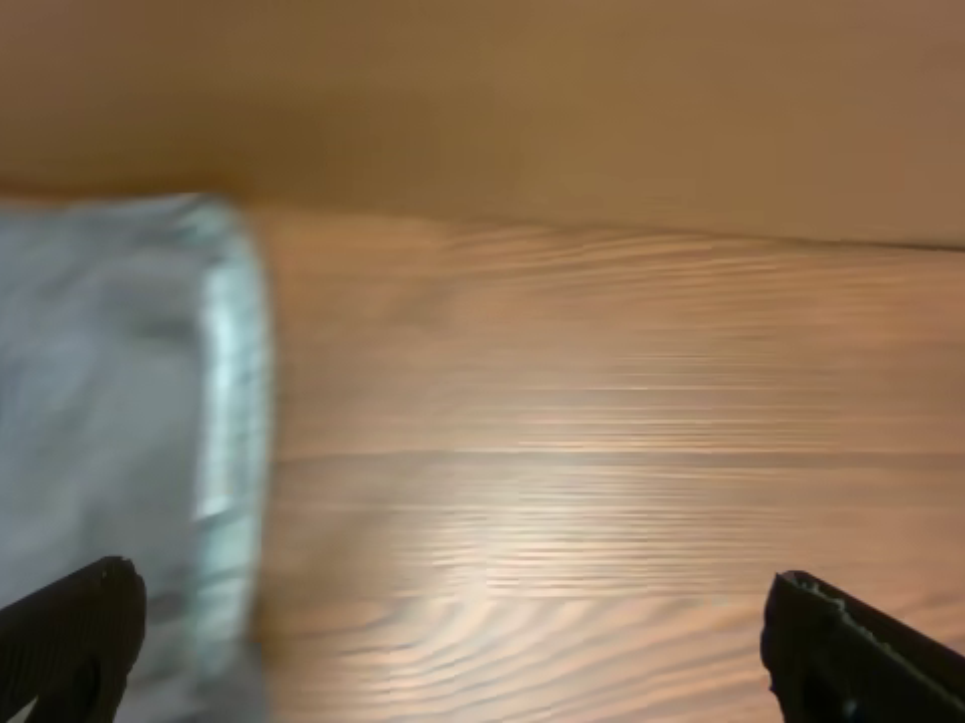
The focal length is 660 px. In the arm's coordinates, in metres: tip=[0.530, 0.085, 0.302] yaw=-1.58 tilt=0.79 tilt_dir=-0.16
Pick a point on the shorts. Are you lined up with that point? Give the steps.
Shorts: at (3, 404)
Where the gripper would land if lowered straight down: (374, 584)
Error right in the image ~ -0.190 m
Error up in the image ~ 0.081 m
Image right, in the arm's axes = (cos(yaw), sin(yaw)) = (cos(-1.58), sin(-1.58)) = (-0.009, -1.000)
Image up, in the arm's axes = (-sin(yaw), cos(yaw)) = (1.000, -0.009)
Move = error right * image right + error up * image up = -0.190 * (-0.009, -1.000) + 0.081 * (1.000, -0.009) = (0.083, 0.189) m
Goal = tip + move = (0.530, 0.085) + (0.083, 0.189) = (0.613, 0.274) m
Length of the move = sqrt(0.083**2 + 0.189**2) = 0.206 m
Lined up (within 0.02 m)? 0.206 >= 0.02, so no
